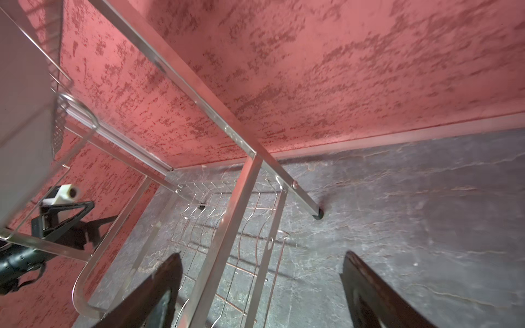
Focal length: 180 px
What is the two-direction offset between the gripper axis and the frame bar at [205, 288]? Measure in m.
left by 0.038, then down by 0.042
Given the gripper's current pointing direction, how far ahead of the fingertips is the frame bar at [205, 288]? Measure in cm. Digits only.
1.4
